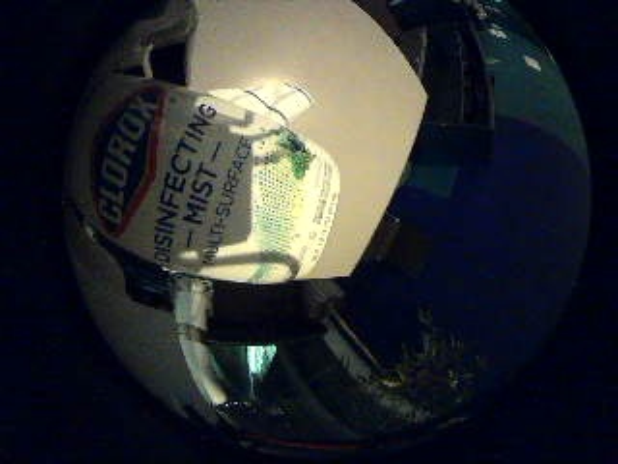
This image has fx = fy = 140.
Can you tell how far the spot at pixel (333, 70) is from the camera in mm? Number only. 265
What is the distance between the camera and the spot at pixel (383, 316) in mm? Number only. 1269
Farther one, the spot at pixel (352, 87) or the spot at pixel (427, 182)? spot at pixel (427, 182)
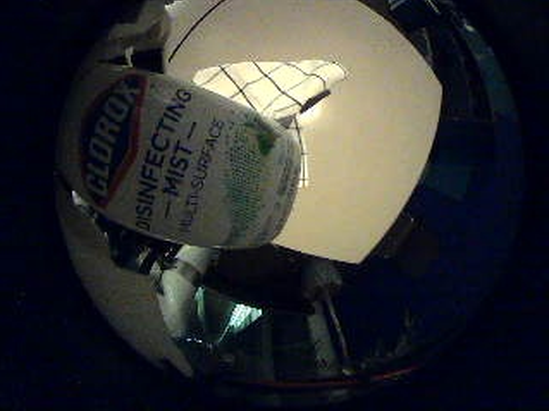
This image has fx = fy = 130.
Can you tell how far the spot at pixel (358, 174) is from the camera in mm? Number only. 253
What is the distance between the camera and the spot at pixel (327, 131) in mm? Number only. 218
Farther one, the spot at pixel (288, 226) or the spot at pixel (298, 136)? spot at pixel (288, 226)
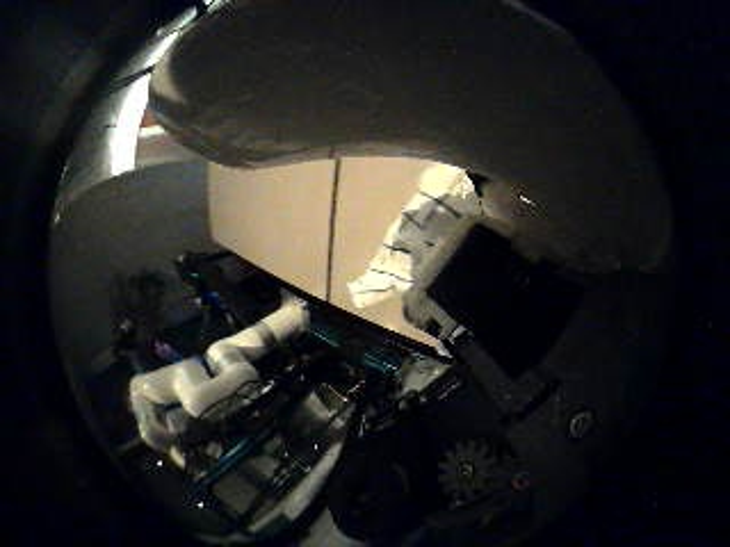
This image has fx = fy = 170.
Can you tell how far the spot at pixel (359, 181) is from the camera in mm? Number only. 290
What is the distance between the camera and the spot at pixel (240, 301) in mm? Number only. 611
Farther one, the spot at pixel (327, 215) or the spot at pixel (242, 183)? spot at pixel (242, 183)
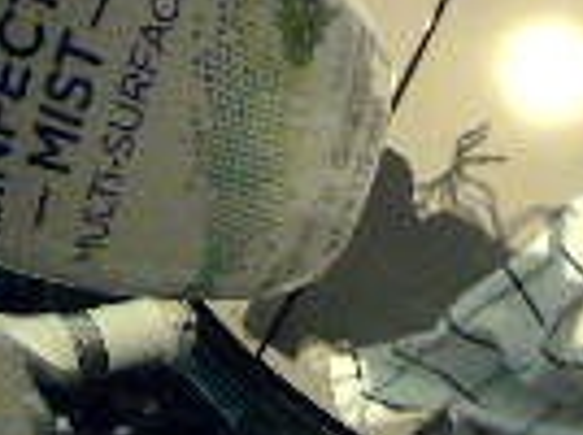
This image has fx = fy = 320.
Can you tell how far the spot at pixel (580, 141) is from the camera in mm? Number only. 188
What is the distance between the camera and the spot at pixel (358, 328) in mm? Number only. 310
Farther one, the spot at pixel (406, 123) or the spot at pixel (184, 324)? spot at pixel (184, 324)
